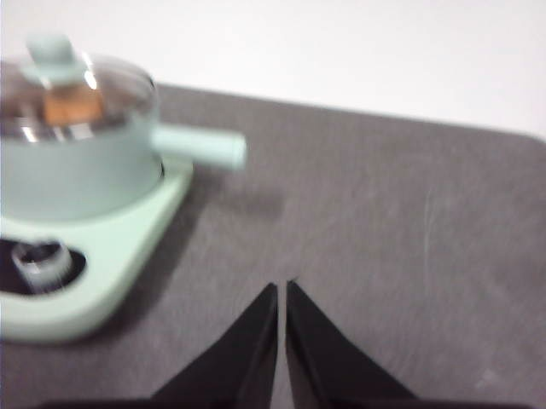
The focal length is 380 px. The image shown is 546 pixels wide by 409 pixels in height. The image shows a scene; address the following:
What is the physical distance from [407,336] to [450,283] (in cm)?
9.2

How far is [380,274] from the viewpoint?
15.36 inches

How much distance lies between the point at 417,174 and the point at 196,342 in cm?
40.1

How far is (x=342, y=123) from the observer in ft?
2.23

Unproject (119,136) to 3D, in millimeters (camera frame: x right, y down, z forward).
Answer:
(-126, -52, 303)

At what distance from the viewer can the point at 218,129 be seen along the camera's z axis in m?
0.61

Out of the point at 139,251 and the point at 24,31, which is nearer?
the point at 139,251

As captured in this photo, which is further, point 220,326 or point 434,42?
point 434,42

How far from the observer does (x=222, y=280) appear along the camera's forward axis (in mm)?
361

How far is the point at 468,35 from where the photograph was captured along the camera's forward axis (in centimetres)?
64.8

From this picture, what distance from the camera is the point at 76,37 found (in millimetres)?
717

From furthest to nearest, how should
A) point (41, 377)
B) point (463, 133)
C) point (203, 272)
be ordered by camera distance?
1. point (463, 133)
2. point (203, 272)
3. point (41, 377)

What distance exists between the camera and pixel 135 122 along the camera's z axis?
0.31 metres

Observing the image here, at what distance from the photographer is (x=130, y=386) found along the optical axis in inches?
10.78

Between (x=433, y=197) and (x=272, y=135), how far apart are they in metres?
0.26

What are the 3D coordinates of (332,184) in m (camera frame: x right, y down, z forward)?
(0.070, -0.025, 0.515)

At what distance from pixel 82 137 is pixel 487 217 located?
46.6 cm
